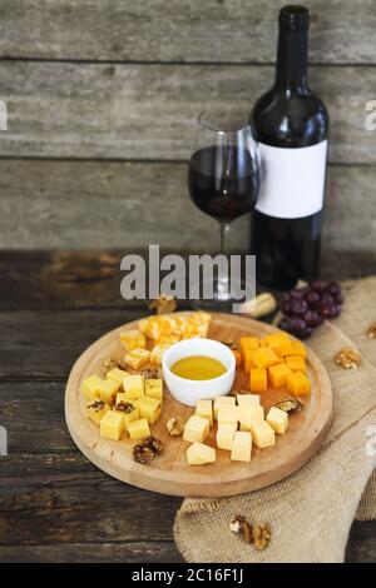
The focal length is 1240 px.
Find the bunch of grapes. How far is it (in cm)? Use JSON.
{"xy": [310, 308], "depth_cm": 134.1}
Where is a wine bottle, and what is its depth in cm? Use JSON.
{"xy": [288, 163], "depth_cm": 130.9}
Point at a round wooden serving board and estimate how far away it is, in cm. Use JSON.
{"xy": [176, 448], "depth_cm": 115.3}
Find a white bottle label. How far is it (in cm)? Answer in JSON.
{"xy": [292, 180], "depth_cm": 131.6}
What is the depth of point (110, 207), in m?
1.480
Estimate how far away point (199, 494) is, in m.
1.117
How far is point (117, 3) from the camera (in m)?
1.355
